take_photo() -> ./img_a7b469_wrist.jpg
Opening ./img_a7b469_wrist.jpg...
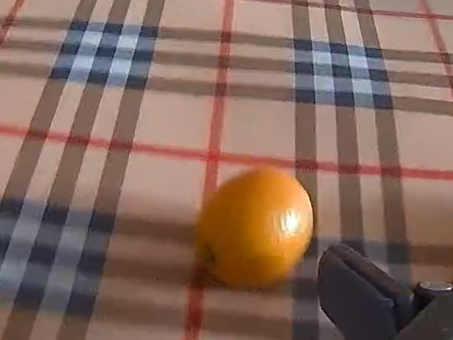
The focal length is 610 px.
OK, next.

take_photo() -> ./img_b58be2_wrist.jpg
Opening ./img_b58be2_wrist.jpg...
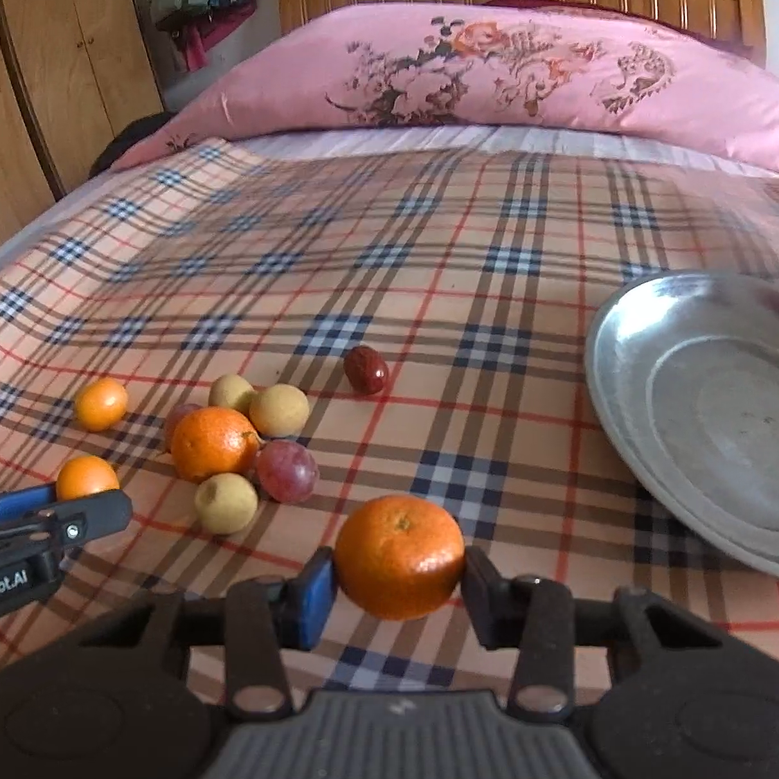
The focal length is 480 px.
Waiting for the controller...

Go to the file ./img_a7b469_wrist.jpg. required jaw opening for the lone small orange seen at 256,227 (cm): 3.5
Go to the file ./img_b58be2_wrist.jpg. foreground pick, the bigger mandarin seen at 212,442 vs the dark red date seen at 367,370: bigger mandarin
